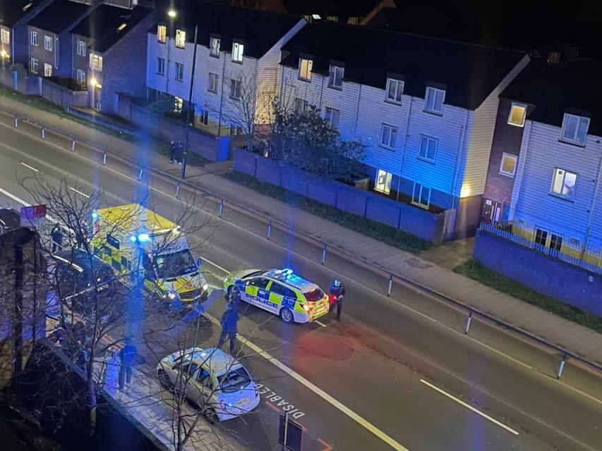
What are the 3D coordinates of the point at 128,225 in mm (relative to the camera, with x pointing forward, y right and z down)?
(24890, -5703, 12)

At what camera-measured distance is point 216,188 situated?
129 feet

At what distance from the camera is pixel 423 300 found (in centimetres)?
2799

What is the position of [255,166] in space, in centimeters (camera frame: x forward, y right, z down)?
(4137, -251, -322)

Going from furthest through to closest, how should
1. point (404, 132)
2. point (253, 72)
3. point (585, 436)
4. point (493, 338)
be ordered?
point (253, 72) > point (404, 132) > point (493, 338) > point (585, 436)

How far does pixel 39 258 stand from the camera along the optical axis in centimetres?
1802

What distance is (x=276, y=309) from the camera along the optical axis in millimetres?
24849

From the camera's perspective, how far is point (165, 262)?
24.0m

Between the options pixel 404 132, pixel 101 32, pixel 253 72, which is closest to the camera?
pixel 404 132

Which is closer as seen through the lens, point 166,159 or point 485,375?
point 485,375

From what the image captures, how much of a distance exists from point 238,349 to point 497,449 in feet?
25.8

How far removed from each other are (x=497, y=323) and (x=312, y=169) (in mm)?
15026

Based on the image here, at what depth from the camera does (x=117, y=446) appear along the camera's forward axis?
56.2 feet

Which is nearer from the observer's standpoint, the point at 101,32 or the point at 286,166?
the point at 286,166

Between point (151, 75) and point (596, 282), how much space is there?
36866 millimetres

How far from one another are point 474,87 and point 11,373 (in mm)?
24431

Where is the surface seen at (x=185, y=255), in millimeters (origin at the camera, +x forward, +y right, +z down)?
(25047, -3837, 994)

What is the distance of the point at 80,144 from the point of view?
1778 inches

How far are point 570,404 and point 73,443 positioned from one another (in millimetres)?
13620

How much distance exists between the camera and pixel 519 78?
34991mm

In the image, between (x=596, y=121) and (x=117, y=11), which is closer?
(x=596, y=121)

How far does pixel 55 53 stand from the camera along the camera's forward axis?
60015mm

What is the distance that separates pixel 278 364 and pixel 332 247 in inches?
427
